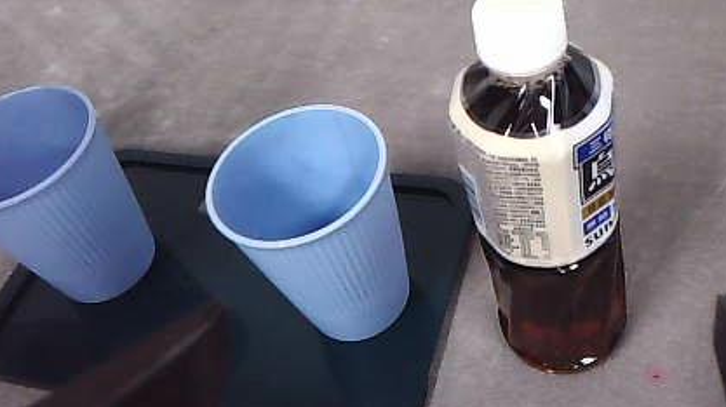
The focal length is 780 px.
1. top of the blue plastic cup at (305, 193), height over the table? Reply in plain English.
Its top is 0.107 metres up.
